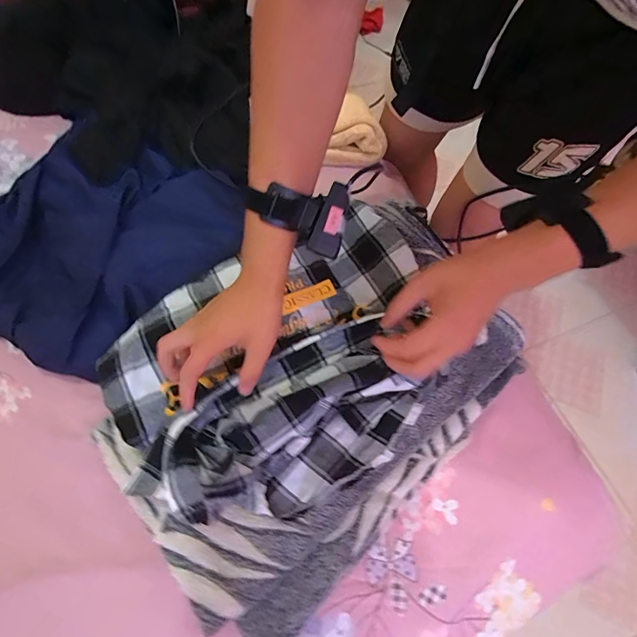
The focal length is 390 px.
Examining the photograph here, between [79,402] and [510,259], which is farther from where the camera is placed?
[79,402]

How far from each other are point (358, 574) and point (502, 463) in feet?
0.744

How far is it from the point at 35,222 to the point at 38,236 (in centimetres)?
2.7

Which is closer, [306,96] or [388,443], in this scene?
[306,96]

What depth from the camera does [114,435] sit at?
451 millimetres

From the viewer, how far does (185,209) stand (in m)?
0.564

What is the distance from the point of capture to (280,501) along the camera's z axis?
419 millimetres

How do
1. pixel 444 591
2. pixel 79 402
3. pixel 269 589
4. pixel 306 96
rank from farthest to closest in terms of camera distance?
pixel 79 402 > pixel 444 591 > pixel 269 589 > pixel 306 96

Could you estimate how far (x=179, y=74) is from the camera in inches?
25.17

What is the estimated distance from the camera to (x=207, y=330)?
0.383m

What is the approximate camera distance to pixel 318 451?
452 mm

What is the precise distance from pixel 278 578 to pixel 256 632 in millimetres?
51

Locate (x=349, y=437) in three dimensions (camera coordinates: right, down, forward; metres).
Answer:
(0.037, 0.140, 0.453)

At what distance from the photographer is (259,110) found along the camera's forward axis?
0.331 m

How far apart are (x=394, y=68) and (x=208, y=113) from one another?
0.306m

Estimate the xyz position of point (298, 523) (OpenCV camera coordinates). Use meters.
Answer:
(-0.021, 0.218, 0.411)

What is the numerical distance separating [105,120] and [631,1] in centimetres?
67.5

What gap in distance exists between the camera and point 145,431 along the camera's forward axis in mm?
422

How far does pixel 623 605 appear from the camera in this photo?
31.23 inches

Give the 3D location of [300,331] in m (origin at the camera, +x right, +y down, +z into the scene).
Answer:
(-0.022, 0.016, 0.479)

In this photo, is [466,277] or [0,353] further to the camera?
[0,353]

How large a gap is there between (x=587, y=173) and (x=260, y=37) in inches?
17.27

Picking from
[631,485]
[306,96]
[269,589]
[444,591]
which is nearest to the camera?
[306,96]
